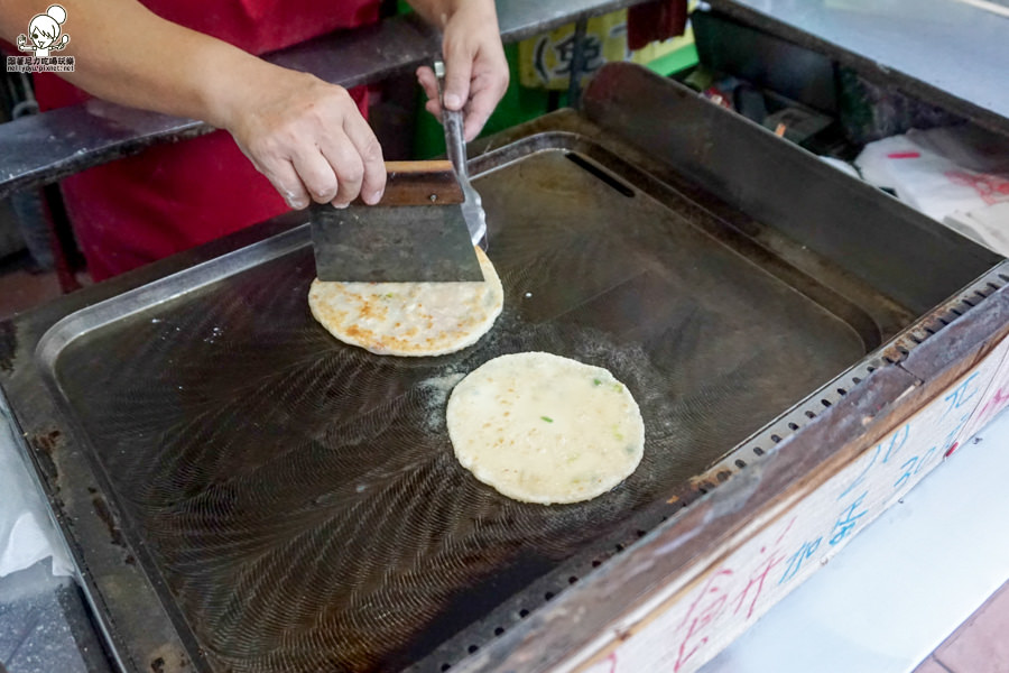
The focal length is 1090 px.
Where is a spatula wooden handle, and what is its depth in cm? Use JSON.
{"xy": [419, 184], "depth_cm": 81.7}
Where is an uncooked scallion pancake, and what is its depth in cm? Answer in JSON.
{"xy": [545, 429], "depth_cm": 80.3}
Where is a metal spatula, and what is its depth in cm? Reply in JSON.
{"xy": [398, 232], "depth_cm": 84.8}
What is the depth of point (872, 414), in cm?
69.1
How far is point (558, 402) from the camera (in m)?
0.812
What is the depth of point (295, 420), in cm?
78.9
